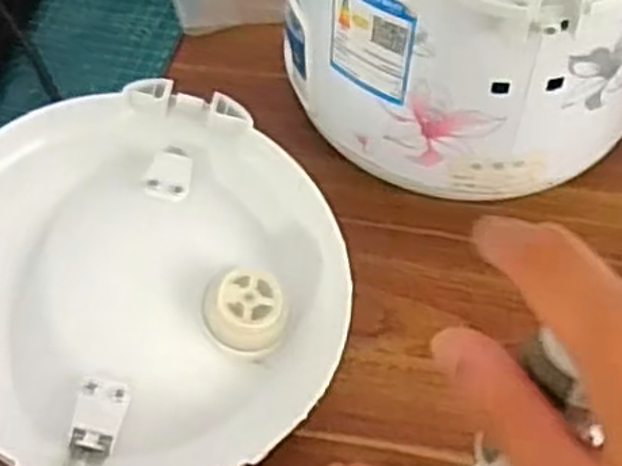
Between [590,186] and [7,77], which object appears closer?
[590,186]

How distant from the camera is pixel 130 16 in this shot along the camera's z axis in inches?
23.61

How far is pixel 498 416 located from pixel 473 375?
13mm

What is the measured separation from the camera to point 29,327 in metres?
0.42

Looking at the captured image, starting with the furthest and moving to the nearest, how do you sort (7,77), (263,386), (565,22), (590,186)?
1. (7,77)
2. (590,186)
3. (263,386)
4. (565,22)

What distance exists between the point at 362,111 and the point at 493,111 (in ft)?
0.25

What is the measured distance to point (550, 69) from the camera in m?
0.39

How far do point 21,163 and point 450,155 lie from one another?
0.22 metres

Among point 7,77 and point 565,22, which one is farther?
point 7,77

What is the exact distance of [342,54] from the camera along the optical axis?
42.1 centimetres

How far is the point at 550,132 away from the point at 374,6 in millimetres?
113

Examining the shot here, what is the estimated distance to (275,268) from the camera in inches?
18.65

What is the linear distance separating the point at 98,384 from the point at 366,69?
0.636 feet

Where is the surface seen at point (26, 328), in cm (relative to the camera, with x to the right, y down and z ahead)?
(-13.8, 4.6, 42.2)

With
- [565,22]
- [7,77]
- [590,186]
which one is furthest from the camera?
[7,77]

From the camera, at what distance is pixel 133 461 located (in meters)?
0.41

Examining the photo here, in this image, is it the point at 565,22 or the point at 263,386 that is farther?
the point at 263,386

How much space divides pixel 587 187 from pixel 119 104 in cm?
27.2

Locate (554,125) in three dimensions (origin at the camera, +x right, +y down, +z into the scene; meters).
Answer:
(0.118, -0.053, 0.422)

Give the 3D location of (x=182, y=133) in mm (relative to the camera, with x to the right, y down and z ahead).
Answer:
(-73, -57, 485)

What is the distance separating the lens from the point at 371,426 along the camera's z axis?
44.3 cm

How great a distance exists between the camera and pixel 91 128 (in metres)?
0.47

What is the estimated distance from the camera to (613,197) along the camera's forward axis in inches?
19.85
